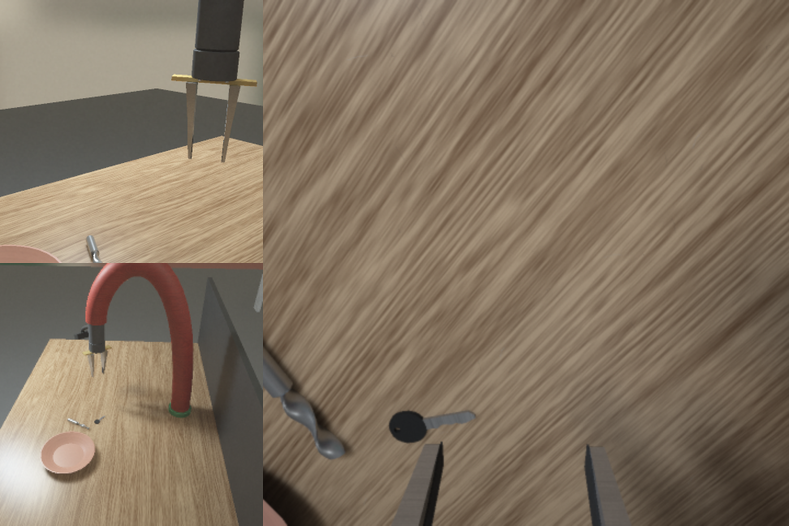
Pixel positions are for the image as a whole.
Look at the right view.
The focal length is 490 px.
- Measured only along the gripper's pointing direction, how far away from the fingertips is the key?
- Estimated 5 in.
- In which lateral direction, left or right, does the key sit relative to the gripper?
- Left!
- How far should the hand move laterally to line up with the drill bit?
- 5 in to the left.
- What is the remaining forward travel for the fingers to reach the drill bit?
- About 5 in.
